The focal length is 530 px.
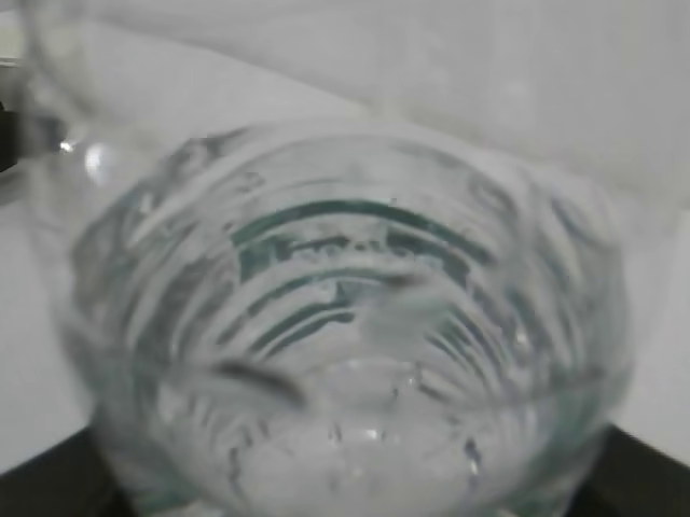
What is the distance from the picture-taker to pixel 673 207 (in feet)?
1.363

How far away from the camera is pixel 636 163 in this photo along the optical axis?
42.3 cm

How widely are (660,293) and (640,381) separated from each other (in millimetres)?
80

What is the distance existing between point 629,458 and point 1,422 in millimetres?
282

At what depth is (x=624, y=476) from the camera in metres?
0.067

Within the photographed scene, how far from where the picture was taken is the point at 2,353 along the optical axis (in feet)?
0.944

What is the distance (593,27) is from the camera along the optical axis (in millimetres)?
383

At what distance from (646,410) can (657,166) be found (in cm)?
22.7

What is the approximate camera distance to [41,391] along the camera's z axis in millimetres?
271

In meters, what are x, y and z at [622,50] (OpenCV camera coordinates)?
(0.199, -0.137, 0.385)

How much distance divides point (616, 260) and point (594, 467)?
0.310 metres

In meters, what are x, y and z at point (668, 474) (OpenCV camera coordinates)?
(0.041, 0.030, 0.067)

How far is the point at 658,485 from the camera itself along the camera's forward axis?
6.4 centimetres

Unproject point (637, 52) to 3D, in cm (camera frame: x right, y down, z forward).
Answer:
(20.9, -13.5, 38.4)

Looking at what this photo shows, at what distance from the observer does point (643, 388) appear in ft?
0.932

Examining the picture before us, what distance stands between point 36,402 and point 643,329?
13.21 inches

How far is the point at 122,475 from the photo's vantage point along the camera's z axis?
2.61 inches
